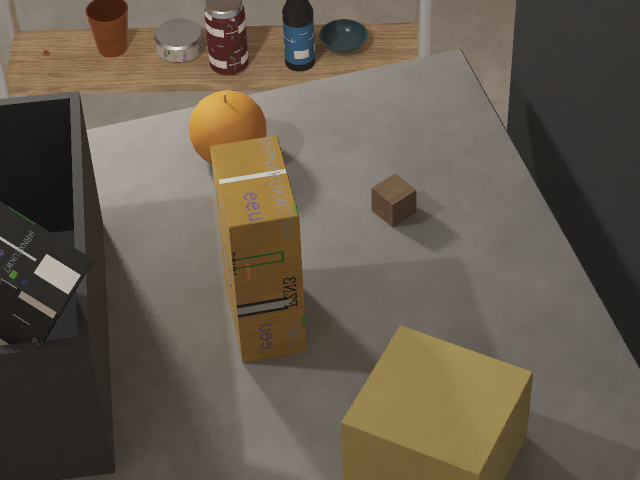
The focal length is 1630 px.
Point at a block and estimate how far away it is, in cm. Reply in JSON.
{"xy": [393, 200], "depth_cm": 155.8}
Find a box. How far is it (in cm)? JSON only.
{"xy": [436, 414], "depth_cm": 130.9}
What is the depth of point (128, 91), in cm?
276.2
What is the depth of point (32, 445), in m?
1.345
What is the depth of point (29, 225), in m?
1.246
